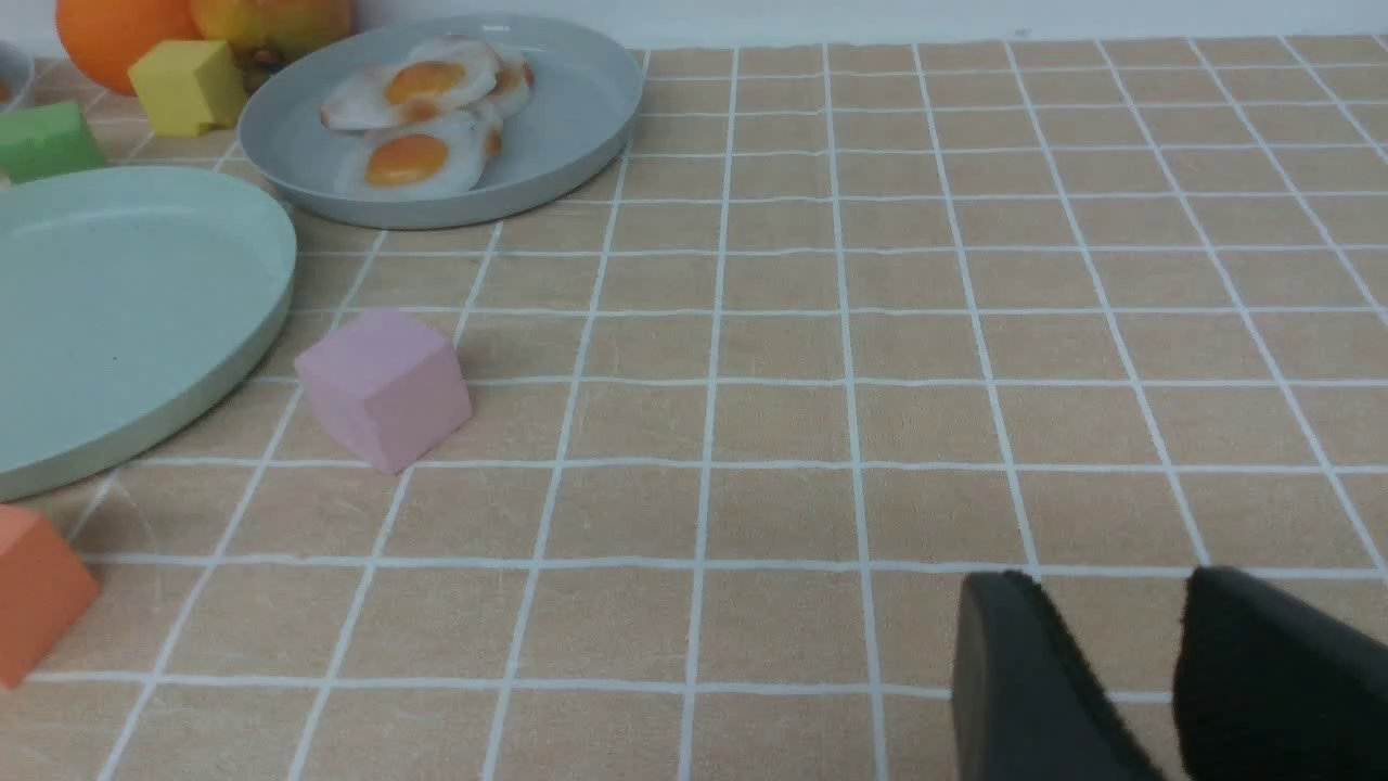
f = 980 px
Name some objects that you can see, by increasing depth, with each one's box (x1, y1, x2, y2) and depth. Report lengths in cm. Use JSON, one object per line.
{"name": "orange block", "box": [0, 504, 100, 689], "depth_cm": 26.8}
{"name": "pink cube", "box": [294, 309, 472, 474], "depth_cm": 29.8}
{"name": "light green plate", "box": [0, 166, 296, 501], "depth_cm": 38.5}
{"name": "green block", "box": [0, 101, 106, 183], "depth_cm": 42.3}
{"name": "fried egg", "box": [335, 103, 502, 201], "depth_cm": 43.7}
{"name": "yellow block", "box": [128, 41, 247, 138], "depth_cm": 47.2}
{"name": "fried egg", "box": [320, 36, 502, 131], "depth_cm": 47.5}
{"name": "gray plate", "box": [239, 14, 643, 229], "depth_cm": 47.9}
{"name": "fried egg", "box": [485, 43, 535, 119], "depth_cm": 49.3}

